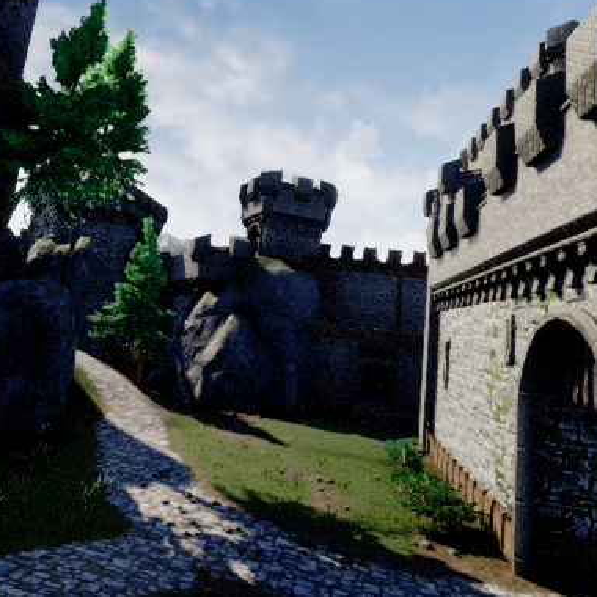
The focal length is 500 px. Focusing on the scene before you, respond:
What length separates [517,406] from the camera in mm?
14720

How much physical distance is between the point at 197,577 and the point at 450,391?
1523 centimetres

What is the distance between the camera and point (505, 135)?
15.0 metres

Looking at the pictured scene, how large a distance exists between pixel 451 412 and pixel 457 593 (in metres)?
10.9

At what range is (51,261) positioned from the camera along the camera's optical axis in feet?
76.6

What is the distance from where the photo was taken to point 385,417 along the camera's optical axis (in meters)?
33.5

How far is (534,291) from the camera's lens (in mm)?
13854

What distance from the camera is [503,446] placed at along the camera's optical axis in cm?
1642

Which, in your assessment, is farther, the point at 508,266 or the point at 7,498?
the point at 508,266

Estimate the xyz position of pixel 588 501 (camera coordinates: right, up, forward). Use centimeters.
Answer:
(743, -510, 1457)

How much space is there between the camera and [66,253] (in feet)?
78.9

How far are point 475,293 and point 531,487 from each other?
297 inches

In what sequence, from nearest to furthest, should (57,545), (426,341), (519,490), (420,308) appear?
(57,545) → (519,490) → (426,341) → (420,308)

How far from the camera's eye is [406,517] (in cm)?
1757

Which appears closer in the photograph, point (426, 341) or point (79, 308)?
point (79, 308)

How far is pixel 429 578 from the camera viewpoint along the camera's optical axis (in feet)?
44.3

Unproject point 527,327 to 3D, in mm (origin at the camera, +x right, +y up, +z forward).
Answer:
(6329, -675, 14881)

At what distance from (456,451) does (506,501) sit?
6.24 m

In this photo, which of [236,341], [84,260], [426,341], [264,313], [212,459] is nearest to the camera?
[212,459]

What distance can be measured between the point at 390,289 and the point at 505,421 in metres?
26.5

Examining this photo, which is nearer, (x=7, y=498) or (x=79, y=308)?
(x=7, y=498)

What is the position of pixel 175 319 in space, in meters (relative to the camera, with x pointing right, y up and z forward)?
(-11.46, -1.67, 46.02)

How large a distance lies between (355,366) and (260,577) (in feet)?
77.5
